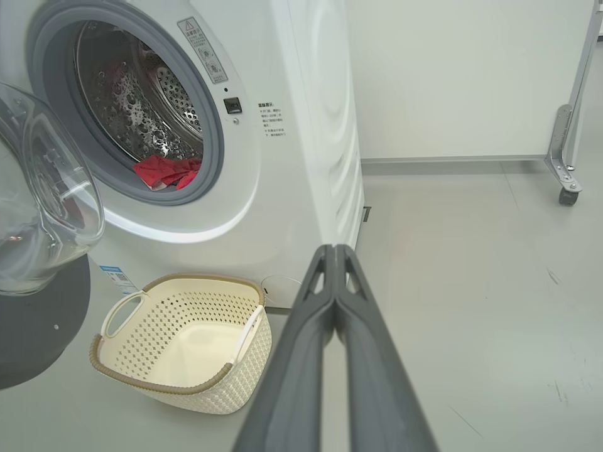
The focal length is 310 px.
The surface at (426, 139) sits 103.0 centimetres from the camera.
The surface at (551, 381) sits 49.5 centimetres from the camera.
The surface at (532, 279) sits 68.3 centimetres from the camera.
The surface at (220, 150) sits 51.9 centimetres from the camera.
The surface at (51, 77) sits 53.7 centimetres from the camera.
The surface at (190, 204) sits 60.6 centimetres from the camera.
